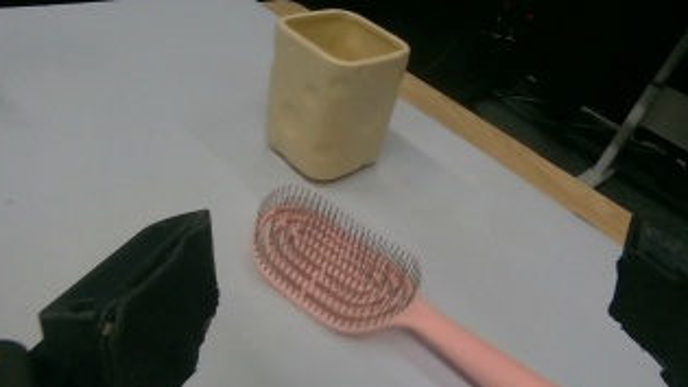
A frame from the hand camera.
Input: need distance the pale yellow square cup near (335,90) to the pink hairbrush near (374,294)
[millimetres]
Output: 143 millimetres.
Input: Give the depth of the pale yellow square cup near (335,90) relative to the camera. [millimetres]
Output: 334 millimetres.
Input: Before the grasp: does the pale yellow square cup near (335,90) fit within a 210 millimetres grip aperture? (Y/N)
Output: Y.
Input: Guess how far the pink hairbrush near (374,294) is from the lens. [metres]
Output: 0.305 metres.
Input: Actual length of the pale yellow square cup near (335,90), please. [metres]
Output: 0.138 metres.
